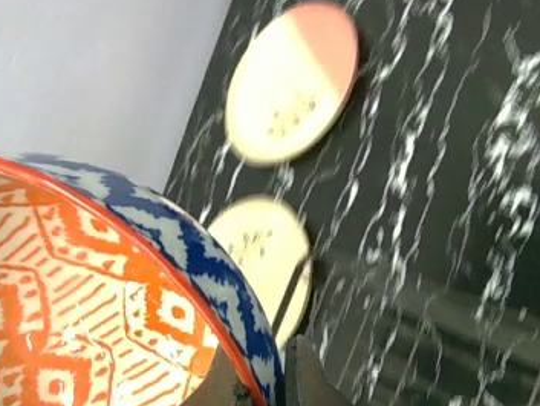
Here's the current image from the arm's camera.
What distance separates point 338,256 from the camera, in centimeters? 63.2
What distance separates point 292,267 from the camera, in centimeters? 66.0
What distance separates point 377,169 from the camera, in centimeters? 63.5
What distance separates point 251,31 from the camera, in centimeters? 86.9
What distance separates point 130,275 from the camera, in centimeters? 15.3
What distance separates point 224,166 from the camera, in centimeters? 81.6
